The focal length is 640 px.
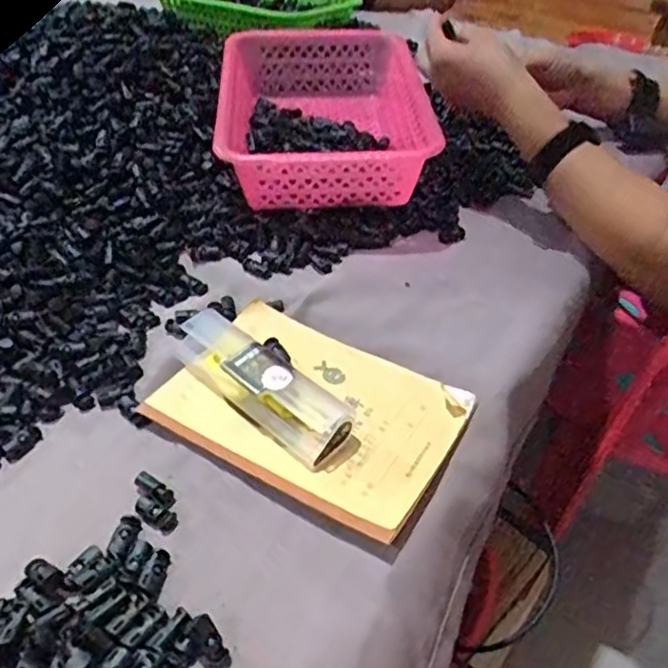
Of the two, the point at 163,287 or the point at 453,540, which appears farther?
the point at 163,287

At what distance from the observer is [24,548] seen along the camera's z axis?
0.396m

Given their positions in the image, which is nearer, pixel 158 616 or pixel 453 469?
pixel 158 616

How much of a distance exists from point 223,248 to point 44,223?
16.5cm

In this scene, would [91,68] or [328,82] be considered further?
[328,82]

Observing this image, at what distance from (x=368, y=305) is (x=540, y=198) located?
0.258m

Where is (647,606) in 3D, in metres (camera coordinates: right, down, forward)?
(0.453, 0.394, 0.924)

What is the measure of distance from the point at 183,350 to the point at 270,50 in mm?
451

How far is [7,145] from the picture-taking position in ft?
2.098

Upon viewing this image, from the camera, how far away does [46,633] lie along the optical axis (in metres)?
0.346

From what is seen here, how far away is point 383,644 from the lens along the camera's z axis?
0.376m

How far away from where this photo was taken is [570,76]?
0.841 metres

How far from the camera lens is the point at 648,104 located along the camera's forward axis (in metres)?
0.779

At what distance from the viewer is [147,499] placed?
1.373ft

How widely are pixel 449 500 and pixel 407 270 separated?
0.235 m

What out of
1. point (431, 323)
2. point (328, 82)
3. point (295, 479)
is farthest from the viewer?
point (328, 82)

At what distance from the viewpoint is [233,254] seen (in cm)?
59.6

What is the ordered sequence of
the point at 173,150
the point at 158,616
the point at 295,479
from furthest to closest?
1. the point at 173,150
2. the point at 295,479
3. the point at 158,616

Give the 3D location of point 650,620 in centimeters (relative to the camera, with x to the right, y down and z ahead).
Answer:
(46.1, 41.8, 93.1)

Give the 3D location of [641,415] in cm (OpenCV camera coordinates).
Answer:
(34.7, 9.2, 72.2)

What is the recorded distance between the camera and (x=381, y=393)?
490mm

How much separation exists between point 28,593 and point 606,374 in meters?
0.623
